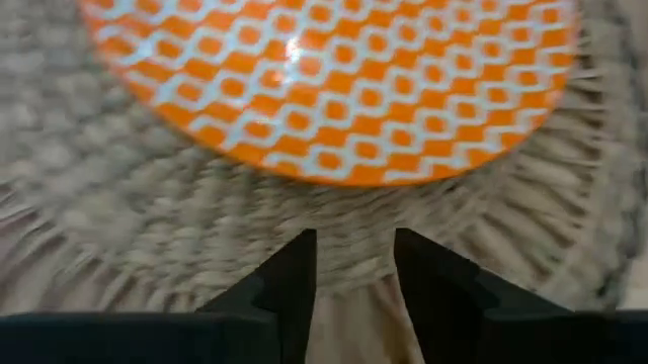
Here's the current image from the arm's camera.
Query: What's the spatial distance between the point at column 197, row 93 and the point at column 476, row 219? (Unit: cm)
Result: around 12.2cm
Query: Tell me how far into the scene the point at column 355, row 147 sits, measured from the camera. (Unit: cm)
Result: around 12.4cm
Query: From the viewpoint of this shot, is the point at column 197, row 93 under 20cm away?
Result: yes
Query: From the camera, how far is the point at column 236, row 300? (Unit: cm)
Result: around 6.0cm
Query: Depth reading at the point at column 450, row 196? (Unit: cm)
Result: around 13.9cm
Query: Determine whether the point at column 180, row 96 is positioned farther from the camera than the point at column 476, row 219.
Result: no
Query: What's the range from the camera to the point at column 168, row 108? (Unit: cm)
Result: around 11.1cm
